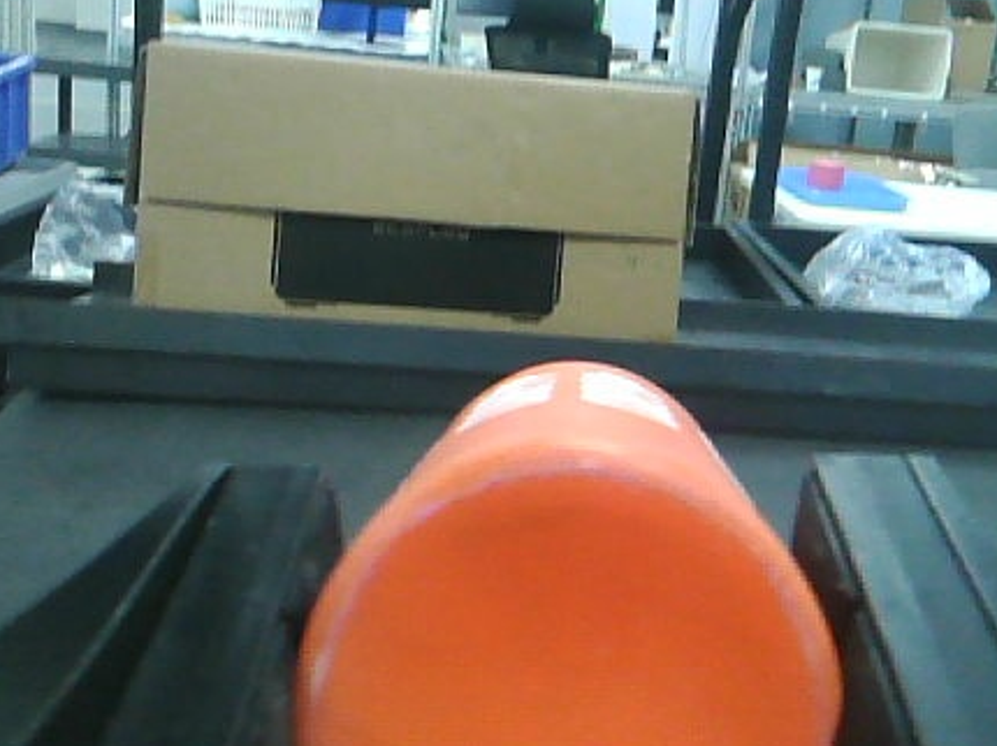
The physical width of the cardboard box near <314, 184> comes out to 8.3 inches.
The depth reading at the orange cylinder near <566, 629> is 3.4 inches.
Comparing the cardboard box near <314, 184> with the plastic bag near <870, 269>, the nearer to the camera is the cardboard box.
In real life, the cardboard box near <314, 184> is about 17.6 inches long.
